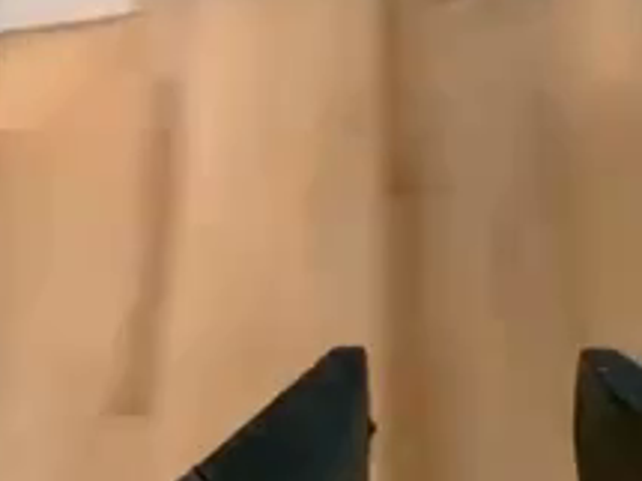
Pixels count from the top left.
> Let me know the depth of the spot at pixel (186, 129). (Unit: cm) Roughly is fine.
47 centimeters
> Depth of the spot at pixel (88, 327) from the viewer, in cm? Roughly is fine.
42 centimeters
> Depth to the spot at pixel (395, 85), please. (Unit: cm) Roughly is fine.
49 centimeters
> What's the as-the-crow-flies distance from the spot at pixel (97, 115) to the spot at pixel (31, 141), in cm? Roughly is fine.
3 centimeters
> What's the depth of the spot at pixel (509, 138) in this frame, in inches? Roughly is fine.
19 inches
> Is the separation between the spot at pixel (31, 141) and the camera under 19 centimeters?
no
